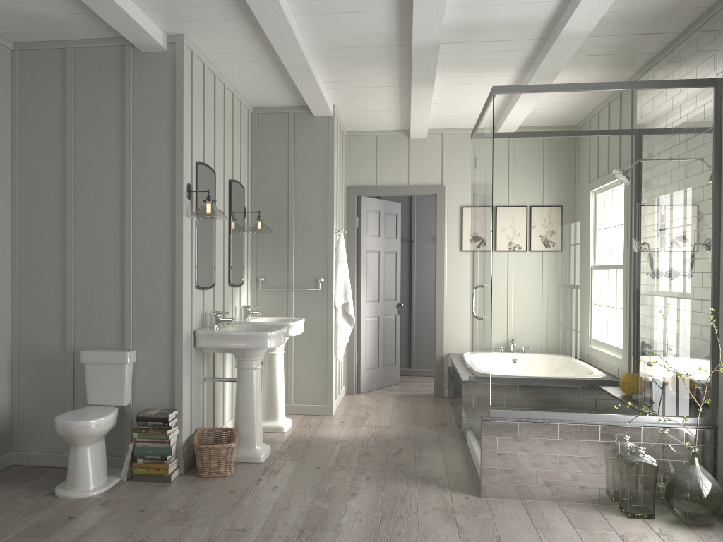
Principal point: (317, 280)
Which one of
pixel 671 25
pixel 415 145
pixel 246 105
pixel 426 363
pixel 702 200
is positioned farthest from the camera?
pixel 426 363

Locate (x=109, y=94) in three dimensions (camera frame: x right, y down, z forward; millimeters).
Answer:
(-1340, -1195, 4011)

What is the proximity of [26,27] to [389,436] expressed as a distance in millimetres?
3799

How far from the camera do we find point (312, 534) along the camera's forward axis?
3061mm

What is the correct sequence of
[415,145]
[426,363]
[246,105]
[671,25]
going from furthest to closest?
[426,363] → [415,145] → [246,105] → [671,25]

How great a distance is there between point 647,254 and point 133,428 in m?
3.17

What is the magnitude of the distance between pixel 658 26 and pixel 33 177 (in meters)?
4.02

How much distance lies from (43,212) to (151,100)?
102 cm

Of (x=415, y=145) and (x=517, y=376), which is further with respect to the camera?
(x=415, y=145)

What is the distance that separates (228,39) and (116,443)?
2703 millimetres

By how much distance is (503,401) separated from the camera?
3.59 metres

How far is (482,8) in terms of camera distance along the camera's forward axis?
3.52 meters

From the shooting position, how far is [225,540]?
299 cm

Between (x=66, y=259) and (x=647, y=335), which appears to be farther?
(x=66, y=259)

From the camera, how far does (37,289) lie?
13.4 ft

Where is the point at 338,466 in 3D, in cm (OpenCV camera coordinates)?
(14, 123, 415)

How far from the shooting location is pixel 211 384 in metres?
4.56

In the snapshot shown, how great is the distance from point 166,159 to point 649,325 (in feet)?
9.91

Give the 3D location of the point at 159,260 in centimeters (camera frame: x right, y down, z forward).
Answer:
(-101, -13, 397)

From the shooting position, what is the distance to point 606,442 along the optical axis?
3.48 metres

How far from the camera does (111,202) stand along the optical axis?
13.2ft

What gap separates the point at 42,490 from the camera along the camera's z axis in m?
3.65

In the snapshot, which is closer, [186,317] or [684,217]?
[684,217]
